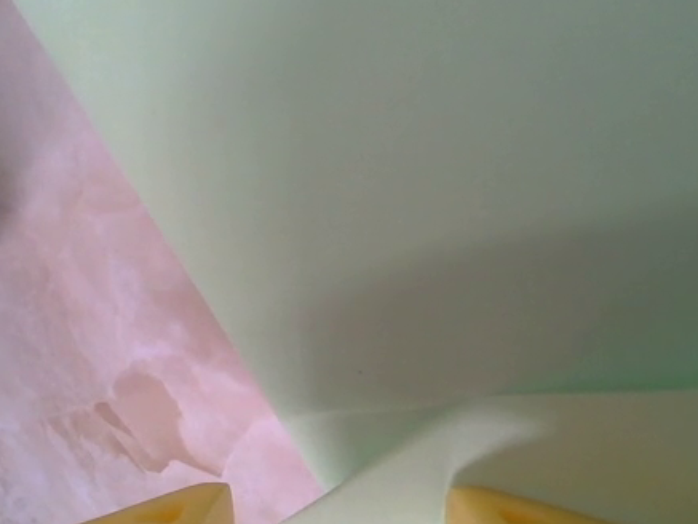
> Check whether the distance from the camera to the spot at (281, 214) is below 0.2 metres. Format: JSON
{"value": true}
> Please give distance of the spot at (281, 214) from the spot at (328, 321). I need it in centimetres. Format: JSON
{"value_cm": 1.6}
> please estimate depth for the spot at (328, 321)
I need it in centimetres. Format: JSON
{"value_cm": 8.9}
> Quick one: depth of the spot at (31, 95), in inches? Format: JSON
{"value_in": 4.5}
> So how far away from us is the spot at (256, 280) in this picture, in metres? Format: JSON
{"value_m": 0.095}
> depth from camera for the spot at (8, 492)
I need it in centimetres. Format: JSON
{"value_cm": 23.6}
